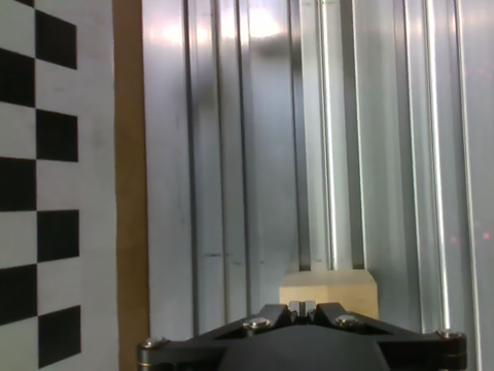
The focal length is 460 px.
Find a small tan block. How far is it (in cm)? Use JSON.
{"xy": [345, 288], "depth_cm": 28.2}
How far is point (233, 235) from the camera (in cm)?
34.7
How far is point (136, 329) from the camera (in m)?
0.333
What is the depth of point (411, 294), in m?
0.344
